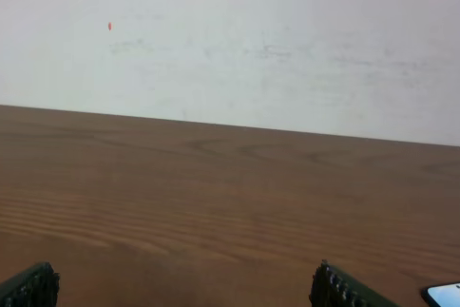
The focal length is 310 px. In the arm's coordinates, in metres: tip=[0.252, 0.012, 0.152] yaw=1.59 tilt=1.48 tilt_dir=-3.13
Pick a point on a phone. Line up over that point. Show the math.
Phone: at (458, 299)
Going straight down, the gripper lands: below the picture
Gap right in the picture ≈ 0.259 m
Gap up in the picture ≈ 0.115 m
Picture right, in the arm's axes = (cos(yaw), sin(yaw)) = (cos(1.59), sin(1.59)) = (-0.019, 1.000)
Picture up, in the arm's axes = (-sin(yaw), cos(yaw)) = (-1.000, -0.019)
Move = gap right × picture right + gap up × picture up = 0.259 × (-0.019, 1.000) + 0.115 × (-1.000, -0.019) = (-0.120, 0.257) m
Target = tip + move = (0.252, 0.012) + (-0.120, 0.257) = (0.132, 0.269) m
Length of the move = √((-0.120)² + 0.257²) = 0.284 m
Lined up before the move (within 0.02 m)? 0.284 ≥ 0.02, so no
